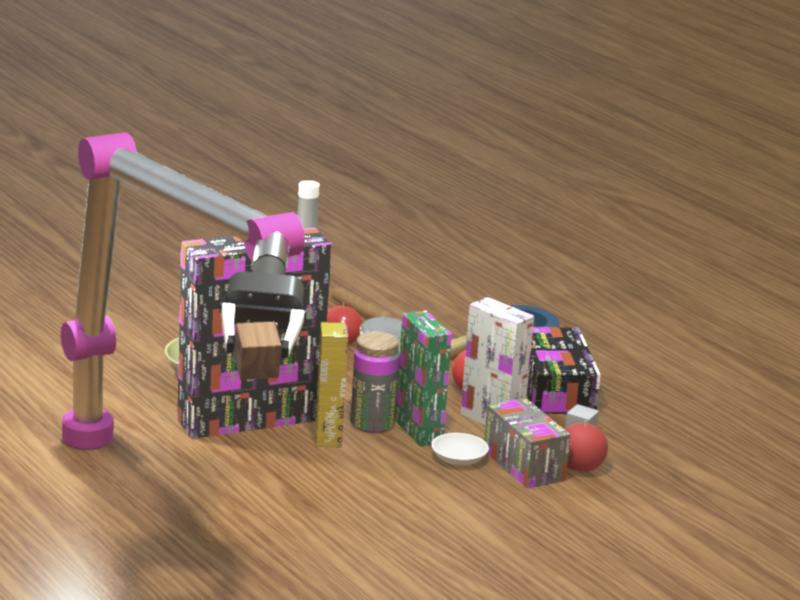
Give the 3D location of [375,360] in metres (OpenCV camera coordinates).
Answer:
(-0.035, 0.087, 3.061)

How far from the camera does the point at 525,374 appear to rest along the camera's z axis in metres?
3.121

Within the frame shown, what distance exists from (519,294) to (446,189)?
500 mm

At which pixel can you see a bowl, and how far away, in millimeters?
(459, 448), 3074 millimeters

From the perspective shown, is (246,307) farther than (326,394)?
No

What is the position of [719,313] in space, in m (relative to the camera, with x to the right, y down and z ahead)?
(0.538, 0.023, 3.596)

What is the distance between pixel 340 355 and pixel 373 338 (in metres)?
0.095

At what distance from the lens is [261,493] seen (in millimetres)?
2925

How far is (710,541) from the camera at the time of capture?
2881mm

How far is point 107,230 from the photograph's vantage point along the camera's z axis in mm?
2858

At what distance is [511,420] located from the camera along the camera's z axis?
3011 mm

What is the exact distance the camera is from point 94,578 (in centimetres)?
269.5

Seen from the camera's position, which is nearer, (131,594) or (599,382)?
(131,594)

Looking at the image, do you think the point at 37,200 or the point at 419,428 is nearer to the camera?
the point at 419,428

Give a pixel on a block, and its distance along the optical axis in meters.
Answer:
[257,350], 2.493 meters

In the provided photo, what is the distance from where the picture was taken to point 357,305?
11.441ft

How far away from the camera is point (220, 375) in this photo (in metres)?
3.037

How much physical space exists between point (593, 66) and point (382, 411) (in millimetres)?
1946

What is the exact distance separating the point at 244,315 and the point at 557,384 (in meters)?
0.734
